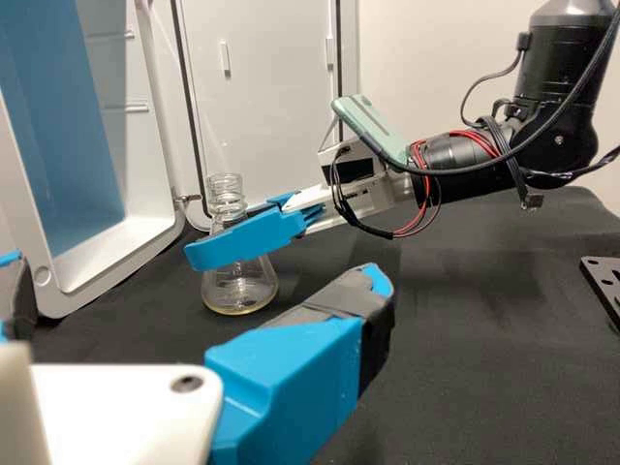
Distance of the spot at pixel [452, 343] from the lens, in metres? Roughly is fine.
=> 0.37 m
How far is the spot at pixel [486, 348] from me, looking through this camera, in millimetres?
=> 359 mm
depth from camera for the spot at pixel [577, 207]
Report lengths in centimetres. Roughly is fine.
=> 64 cm
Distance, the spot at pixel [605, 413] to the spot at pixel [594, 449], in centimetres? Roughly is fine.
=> 4 cm
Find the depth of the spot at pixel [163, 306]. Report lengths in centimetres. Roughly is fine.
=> 45 cm
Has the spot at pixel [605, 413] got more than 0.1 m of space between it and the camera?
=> Yes
